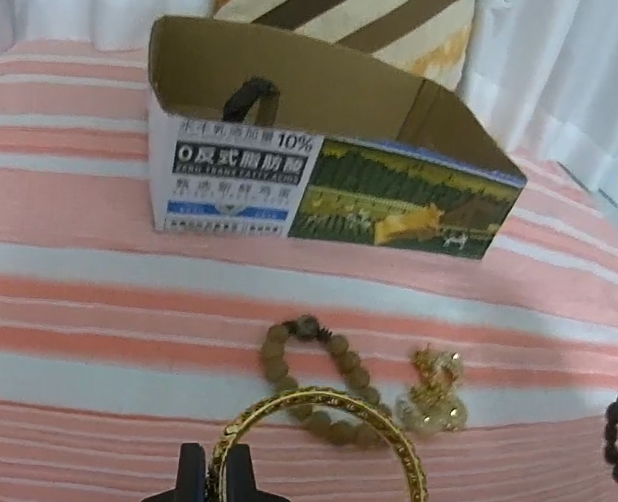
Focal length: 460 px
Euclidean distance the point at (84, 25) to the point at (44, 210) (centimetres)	41
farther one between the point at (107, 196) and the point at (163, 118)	point at (107, 196)
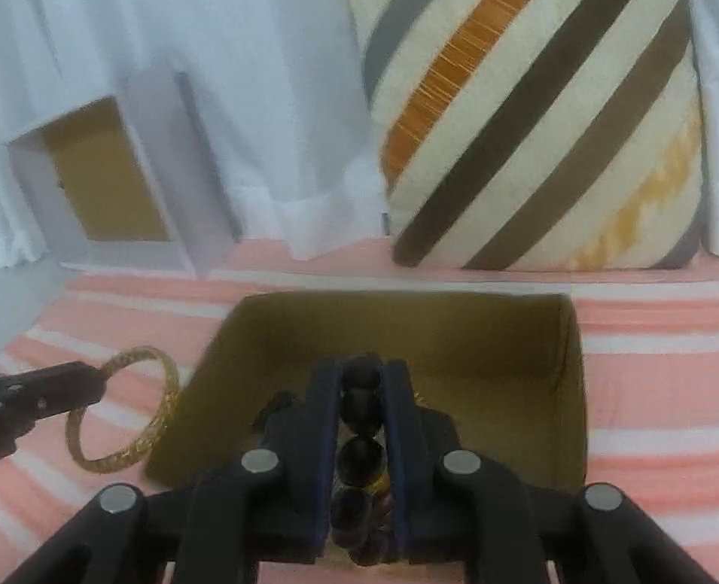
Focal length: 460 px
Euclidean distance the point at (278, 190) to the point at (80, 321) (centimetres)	37
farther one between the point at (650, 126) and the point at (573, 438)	point at (650, 126)
